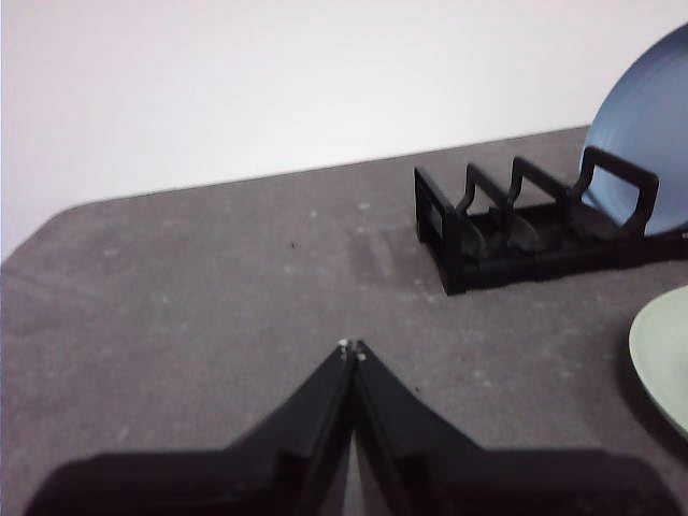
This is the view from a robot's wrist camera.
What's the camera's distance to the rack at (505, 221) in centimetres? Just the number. 43.6
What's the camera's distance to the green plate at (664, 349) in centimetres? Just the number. 30.8
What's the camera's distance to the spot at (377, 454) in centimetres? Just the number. 8.8
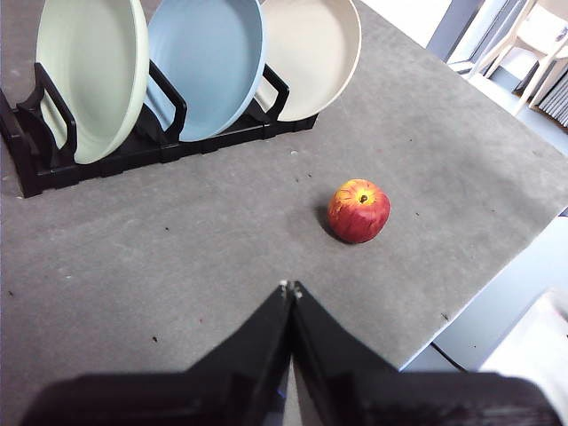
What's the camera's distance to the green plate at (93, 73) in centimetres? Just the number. 42.8
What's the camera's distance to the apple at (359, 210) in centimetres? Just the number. 45.8
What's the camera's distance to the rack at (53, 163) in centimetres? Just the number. 41.1
